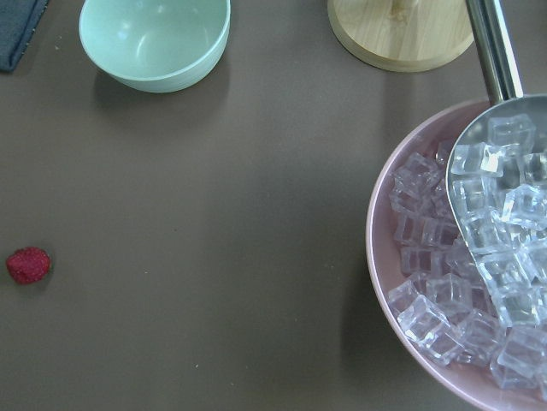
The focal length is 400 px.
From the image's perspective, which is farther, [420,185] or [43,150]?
[43,150]

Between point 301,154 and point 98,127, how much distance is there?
0.651 ft

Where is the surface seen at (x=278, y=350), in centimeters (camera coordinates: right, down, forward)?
(0.3, 11.8, 31.8)

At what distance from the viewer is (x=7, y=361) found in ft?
1.08

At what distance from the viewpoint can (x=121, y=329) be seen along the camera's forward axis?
0.33 meters

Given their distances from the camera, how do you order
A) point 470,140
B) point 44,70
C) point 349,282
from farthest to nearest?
point 44,70 → point 349,282 → point 470,140

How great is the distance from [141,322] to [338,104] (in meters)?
0.26

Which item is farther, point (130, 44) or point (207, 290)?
point (130, 44)

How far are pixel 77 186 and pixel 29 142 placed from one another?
0.07 meters

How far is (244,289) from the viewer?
0.33m

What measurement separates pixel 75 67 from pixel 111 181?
13.5cm

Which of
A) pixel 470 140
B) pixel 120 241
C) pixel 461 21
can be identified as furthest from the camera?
pixel 461 21

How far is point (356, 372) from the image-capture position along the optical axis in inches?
12.18

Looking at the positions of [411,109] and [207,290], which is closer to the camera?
[207,290]

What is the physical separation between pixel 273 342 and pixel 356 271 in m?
0.09

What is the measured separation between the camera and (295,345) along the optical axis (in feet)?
1.04

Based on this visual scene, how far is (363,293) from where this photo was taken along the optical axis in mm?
325

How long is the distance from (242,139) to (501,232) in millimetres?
226

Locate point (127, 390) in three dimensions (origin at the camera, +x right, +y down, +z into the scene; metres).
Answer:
(-0.118, 0.150, 0.316)

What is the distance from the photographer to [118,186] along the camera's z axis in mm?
365

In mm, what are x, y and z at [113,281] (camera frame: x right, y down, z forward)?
(-139, 66, 341)

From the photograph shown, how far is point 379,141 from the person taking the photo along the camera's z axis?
1.185 feet

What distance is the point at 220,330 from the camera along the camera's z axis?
1.066 feet
